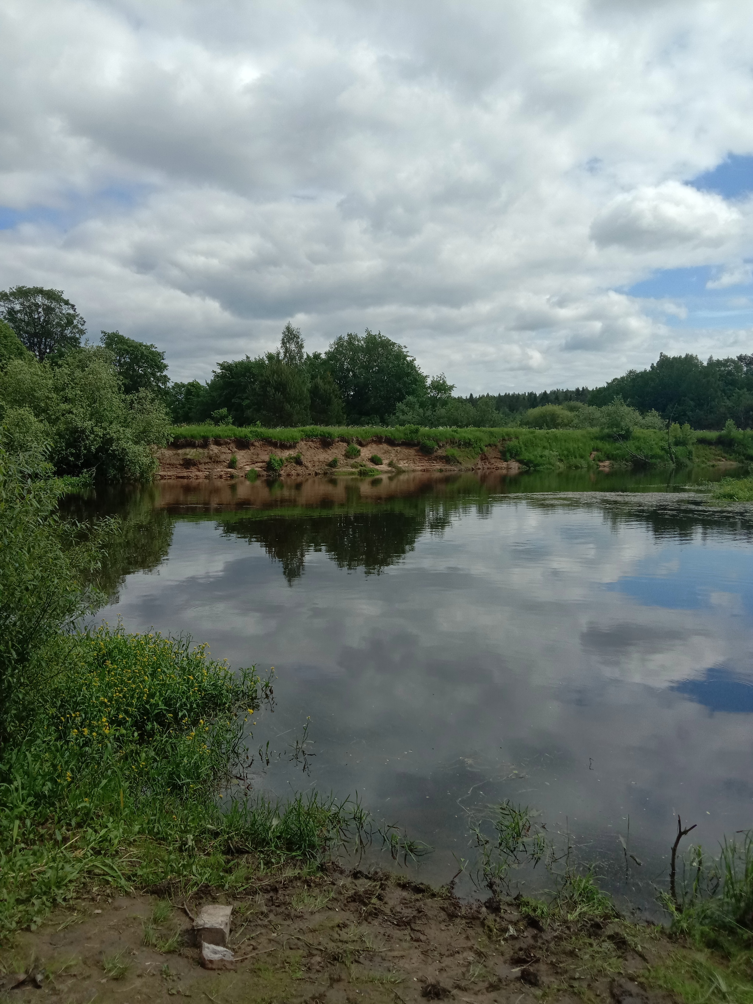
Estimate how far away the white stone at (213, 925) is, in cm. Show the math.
Edge pixels: (213, 904), (213, 944)
Physical size ≈ 25.4 cm
Size in pixels = 944 - 904 = 40 px
Focal length ≈ 660 px
Depth = focal length · physical size / size in pixels = 660 · 25.4 / 40 = 419.1 cm
